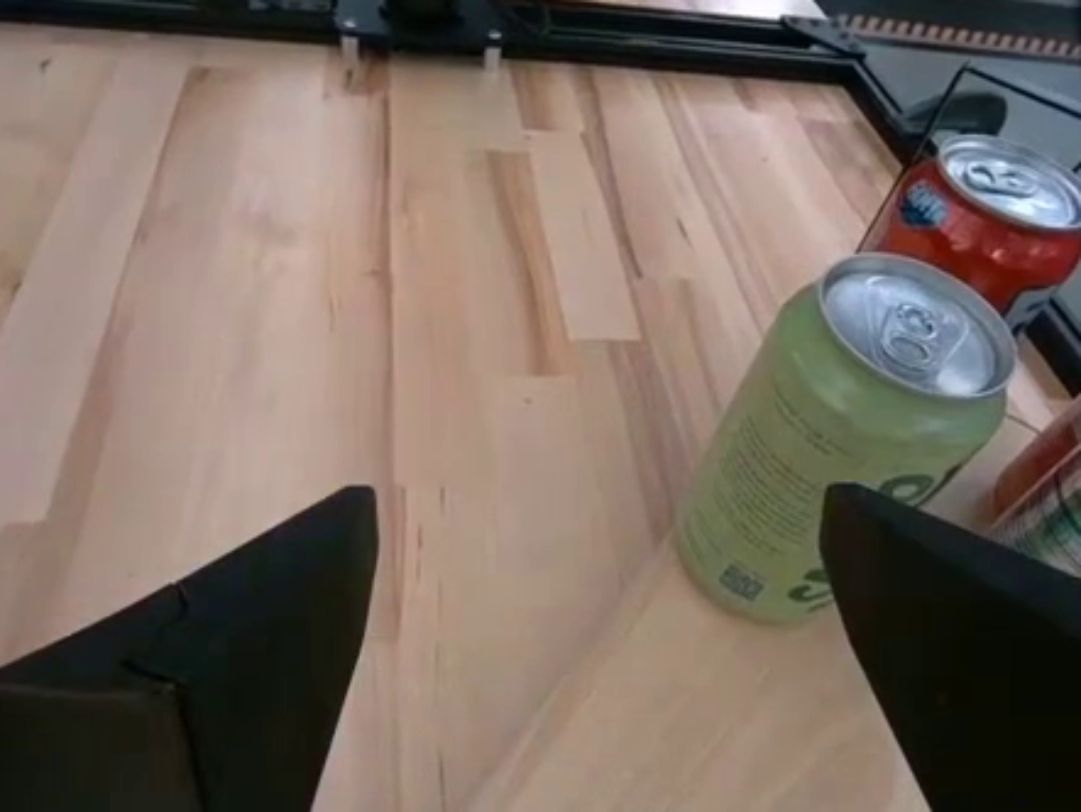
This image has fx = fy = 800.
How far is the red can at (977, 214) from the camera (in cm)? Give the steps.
Actual span ≈ 6.5 cm
Edge pixels: (899, 177), (1077, 263)
Span in the image = √((1077 − 899)² + (263 − 177)²) = 198 px
Depth = focal length × actual span ÷ span in the image = 800 × 6.5 ÷ 198 = 26.3 cm
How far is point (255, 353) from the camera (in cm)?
39.0
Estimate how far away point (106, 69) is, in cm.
53.9
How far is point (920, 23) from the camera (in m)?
3.054
